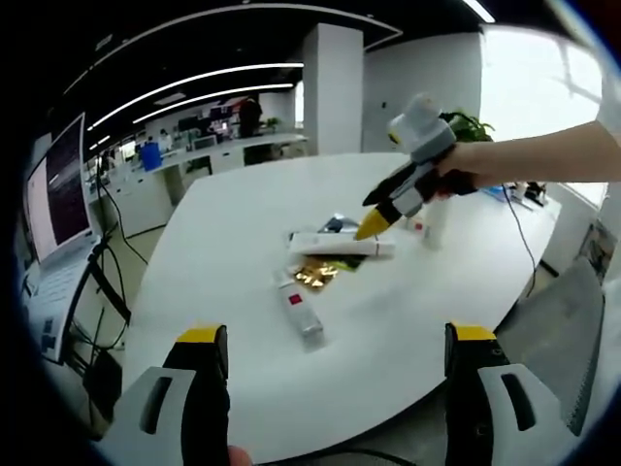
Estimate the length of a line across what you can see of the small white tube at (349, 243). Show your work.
Real span ≈ 19.2 cm
Endpoints: (289, 242), (394, 245)
Span in pixels = √((394 - 289)² + (245 - 242)²) = 105 px
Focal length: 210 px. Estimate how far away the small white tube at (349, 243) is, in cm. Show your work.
Depth = focal length × real span / span in pixels = 210 × 19.2 / 105 = 38.4 cm
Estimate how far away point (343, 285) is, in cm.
31.1
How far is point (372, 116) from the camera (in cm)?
300.8
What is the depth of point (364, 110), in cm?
309.9
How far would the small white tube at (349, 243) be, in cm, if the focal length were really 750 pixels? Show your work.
Depth = focal length × real span / span in pixels = 750 × 19.2 / 105 = 137.1 cm
